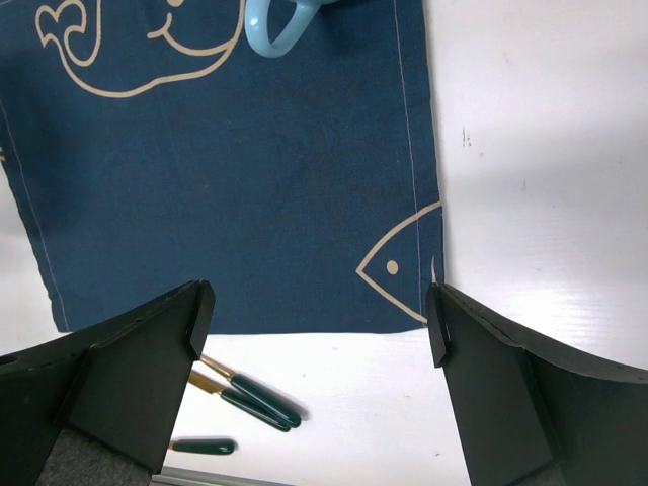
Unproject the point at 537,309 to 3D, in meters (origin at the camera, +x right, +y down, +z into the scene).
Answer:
(0.154, 0.052, 0.299)

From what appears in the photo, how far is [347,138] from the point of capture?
0.309m

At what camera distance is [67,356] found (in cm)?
7.8

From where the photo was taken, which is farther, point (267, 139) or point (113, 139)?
point (113, 139)

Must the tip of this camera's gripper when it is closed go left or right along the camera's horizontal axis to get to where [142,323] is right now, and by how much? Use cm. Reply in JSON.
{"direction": "left", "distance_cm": 4.4}

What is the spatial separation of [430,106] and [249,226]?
182 mm

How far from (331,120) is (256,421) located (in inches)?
12.40

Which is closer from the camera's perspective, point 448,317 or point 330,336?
point 448,317

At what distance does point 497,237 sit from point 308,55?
0.651ft

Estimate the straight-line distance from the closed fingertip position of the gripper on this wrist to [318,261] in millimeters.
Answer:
195

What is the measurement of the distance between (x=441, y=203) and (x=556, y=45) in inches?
4.90

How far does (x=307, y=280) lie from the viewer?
1.157ft

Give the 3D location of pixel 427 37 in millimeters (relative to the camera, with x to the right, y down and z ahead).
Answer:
(66, -141, 275)

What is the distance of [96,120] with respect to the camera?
0.382 meters

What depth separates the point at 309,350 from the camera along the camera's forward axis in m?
0.374

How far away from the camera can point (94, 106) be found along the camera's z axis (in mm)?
378

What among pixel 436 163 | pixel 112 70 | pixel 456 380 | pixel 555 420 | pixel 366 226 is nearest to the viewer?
pixel 555 420

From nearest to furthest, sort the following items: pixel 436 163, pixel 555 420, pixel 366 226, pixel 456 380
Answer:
pixel 555 420, pixel 456 380, pixel 436 163, pixel 366 226

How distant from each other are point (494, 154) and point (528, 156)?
0.072 feet

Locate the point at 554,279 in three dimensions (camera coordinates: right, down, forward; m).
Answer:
(0.162, 0.029, 0.289)

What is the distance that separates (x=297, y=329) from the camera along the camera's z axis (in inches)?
14.53

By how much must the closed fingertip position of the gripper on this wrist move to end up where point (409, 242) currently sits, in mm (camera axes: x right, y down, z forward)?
(66, -17, 165)

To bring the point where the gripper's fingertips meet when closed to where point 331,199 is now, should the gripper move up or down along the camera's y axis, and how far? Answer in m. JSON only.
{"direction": "up", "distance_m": 0.052}

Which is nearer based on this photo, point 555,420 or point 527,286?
point 555,420

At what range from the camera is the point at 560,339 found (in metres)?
0.299

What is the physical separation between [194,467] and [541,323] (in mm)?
420

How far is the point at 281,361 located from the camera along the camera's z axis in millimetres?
387
